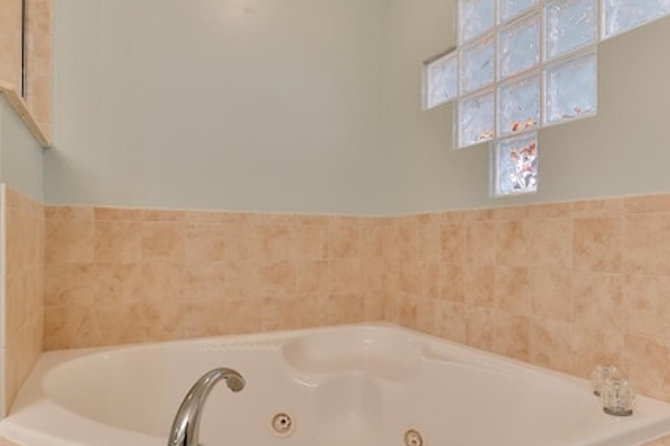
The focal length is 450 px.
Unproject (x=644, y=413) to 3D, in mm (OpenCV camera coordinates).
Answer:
(726, 447, 957)

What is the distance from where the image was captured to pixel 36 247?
1545 mm

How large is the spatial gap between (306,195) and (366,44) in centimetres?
85

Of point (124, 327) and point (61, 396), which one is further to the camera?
point (124, 327)

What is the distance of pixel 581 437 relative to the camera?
0.84 metres

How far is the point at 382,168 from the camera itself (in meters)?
2.28

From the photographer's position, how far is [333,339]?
6.40 ft

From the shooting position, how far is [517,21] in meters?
1.52

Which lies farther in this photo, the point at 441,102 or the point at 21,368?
the point at 441,102

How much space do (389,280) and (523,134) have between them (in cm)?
98

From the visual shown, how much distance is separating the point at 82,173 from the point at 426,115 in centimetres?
140

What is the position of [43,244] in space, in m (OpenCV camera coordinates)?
(-1.03, 0.08, 1.70)

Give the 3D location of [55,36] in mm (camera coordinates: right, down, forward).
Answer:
(-1020, -683, 1798)

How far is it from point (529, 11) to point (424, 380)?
132 cm

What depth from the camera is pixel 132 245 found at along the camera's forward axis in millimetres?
1836

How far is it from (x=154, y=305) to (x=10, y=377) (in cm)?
73

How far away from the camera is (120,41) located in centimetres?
187

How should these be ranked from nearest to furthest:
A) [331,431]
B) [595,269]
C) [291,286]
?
[595,269], [331,431], [291,286]

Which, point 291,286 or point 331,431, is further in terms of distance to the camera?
point 291,286

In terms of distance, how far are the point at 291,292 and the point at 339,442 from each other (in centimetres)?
68

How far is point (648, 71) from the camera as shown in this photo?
1123mm

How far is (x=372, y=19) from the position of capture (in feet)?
7.62

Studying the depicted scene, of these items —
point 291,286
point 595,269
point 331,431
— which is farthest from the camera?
point 291,286
